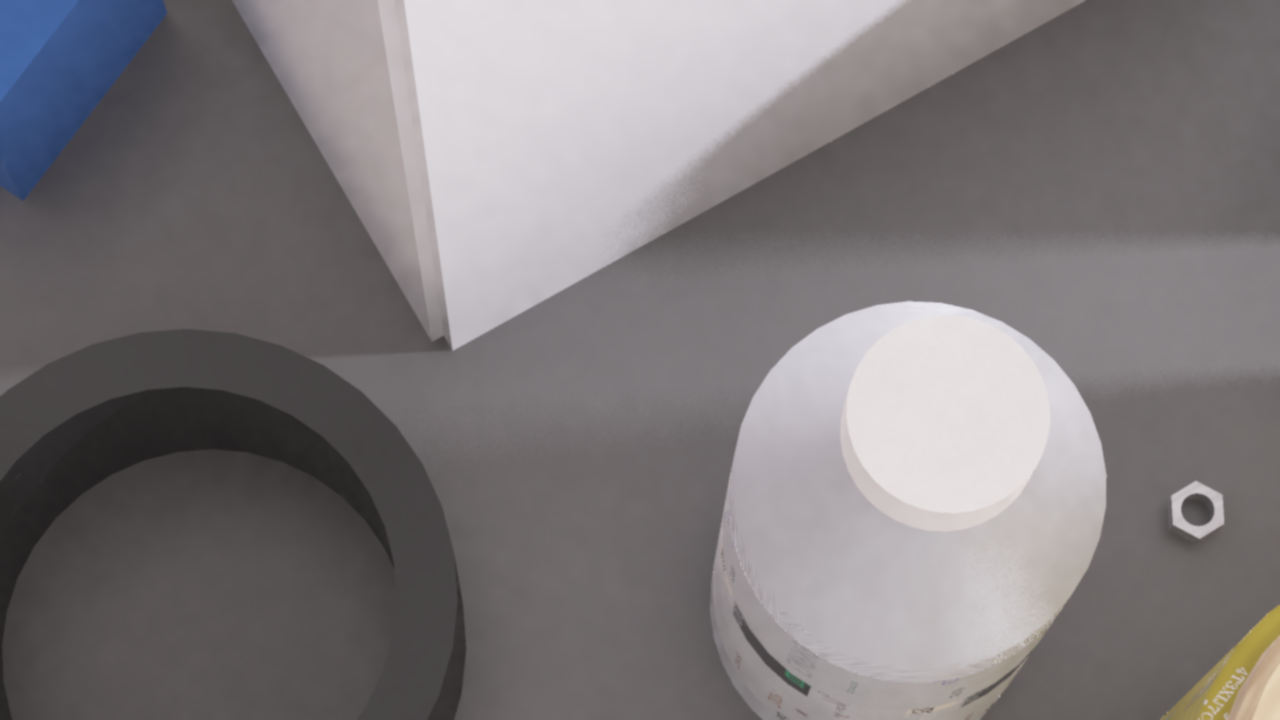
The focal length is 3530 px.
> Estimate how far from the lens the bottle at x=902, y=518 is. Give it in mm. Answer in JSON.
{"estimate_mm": 524}
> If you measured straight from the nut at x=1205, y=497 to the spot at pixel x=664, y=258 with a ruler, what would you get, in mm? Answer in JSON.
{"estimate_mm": 113}
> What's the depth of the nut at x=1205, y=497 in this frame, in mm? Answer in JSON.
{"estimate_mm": 665}
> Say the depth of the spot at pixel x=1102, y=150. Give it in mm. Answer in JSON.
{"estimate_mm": 686}
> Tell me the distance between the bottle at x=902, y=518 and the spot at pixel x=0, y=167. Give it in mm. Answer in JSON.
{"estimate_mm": 219}
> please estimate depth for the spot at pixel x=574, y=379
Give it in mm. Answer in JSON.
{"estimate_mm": 673}
